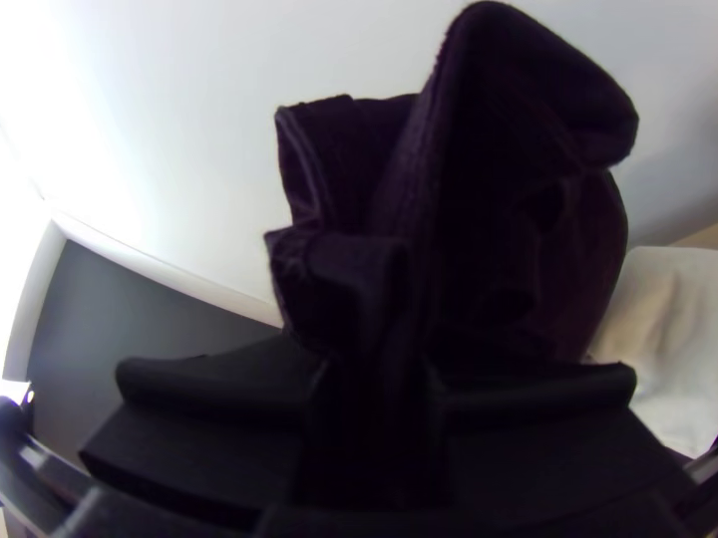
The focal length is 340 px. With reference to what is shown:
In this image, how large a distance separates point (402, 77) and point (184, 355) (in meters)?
1.826

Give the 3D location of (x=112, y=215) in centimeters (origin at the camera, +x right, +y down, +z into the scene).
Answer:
(-78.5, -14.1, 87.1)

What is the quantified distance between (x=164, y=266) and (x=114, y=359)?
74.7 centimetres

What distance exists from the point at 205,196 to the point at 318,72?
1.366 ft

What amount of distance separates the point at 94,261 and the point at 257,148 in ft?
5.531

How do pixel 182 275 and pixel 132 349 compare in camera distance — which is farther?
pixel 132 349

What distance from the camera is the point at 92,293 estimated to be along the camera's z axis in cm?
146.0

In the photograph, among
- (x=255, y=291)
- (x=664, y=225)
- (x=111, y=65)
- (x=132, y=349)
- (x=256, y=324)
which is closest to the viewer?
(x=111, y=65)

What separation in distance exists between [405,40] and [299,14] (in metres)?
0.107

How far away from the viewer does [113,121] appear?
0.446 meters

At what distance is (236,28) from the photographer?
0.277 metres

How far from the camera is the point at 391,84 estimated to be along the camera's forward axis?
0.322m

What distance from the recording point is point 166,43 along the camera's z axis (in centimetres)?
29.6

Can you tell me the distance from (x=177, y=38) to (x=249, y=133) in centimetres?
17.5

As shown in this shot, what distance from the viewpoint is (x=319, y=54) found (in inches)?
11.87

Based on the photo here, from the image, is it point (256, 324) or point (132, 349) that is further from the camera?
point (256, 324)

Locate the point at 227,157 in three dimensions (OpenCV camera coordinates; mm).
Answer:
(-212, -172, 500)

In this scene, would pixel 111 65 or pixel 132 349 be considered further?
pixel 132 349

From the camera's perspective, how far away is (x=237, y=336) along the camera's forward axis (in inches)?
72.82

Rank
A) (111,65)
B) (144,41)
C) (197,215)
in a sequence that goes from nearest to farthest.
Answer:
1. (144,41)
2. (111,65)
3. (197,215)

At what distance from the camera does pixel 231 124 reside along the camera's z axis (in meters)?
0.422

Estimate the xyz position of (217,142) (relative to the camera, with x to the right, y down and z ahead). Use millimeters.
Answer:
(-218, -186, 466)

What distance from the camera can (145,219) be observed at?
83.0cm
